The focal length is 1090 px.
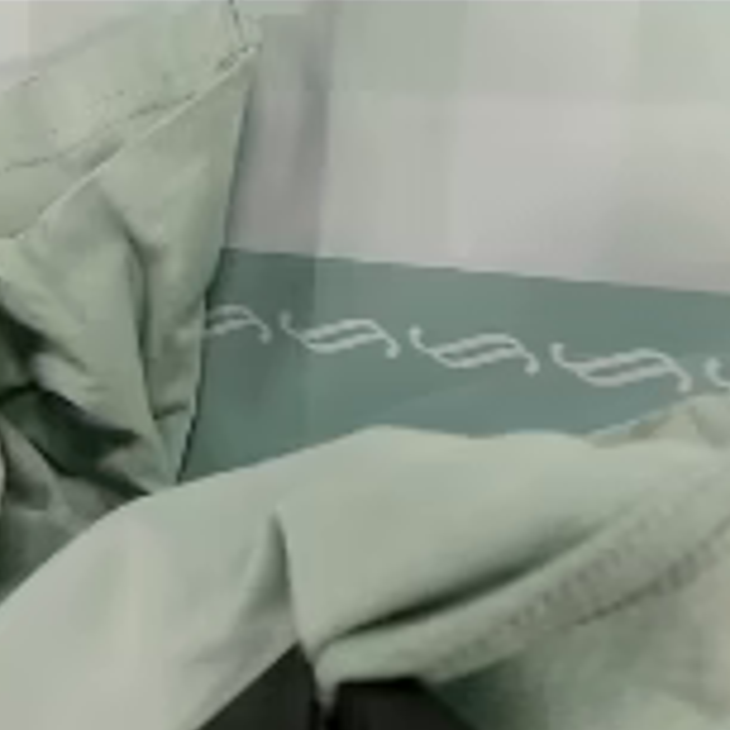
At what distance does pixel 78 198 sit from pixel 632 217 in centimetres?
13.5

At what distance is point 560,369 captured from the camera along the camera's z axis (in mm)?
264

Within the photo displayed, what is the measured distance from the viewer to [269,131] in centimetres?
28.4

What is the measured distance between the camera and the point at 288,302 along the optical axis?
0.934 ft

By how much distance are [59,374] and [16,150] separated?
2.62 inches

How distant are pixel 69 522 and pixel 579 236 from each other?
0.493 feet

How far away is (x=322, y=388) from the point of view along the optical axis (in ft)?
0.929

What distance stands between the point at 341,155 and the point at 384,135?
0.012 metres

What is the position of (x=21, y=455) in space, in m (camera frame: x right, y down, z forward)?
(-0.092, 0.024, 0.290)

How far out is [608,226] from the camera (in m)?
0.259

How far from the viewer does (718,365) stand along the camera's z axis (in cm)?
25.3

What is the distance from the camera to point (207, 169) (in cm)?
28.5

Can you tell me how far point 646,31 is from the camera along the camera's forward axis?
25.4 cm

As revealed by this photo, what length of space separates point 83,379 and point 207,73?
0.277ft

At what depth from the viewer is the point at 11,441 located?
0.953ft

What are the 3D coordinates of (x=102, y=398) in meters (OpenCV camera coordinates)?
(-0.067, 0.008, 0.278)

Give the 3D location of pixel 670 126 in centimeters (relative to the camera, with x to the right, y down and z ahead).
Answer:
(6.8, -5.3, 25.4)

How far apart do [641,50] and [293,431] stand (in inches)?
4.84
